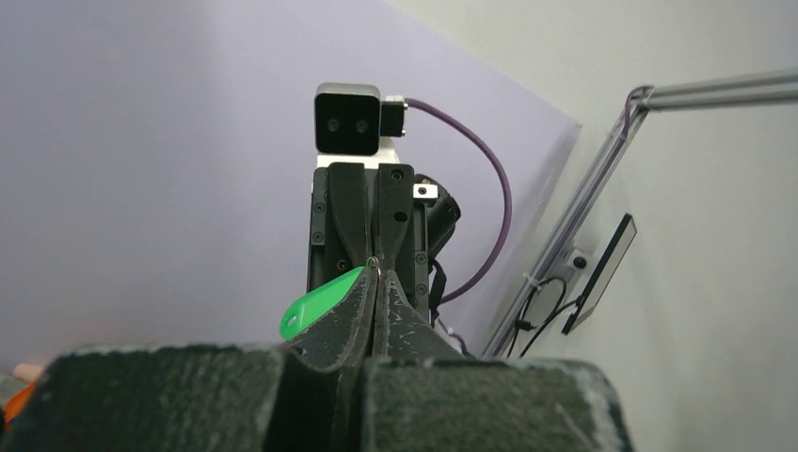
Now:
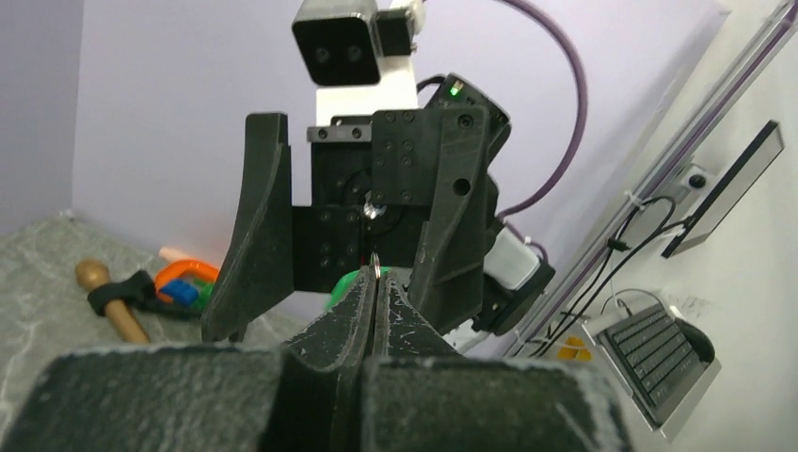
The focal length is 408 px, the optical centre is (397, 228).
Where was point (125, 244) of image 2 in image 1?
out of view
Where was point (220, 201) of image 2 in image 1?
[104, 301]
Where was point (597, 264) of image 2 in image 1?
[506, 344]
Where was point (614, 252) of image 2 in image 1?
[521, 332]
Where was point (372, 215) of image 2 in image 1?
hidden
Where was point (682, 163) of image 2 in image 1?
[566, 247]
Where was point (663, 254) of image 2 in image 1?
[563, 331]
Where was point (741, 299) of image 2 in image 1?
[626, 365]
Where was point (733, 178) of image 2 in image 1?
[608, 260]
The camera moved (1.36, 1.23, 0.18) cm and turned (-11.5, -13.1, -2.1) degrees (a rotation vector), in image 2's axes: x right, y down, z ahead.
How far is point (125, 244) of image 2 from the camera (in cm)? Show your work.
Match in image 1: out of view, so can't triangulate
Depth by eye: about 86.0 cm
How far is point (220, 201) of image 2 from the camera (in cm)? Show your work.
Match in image 1: (104, 301)
Lens distortion: small
Corrected for the turn = (104, 301) rotated by (11.5, 13.1, 2.1) degrees = (229, 207)
Shift in x = 229 - 220 = 9 px, too small to triangulate
Depth by eye: about 83.5 cm
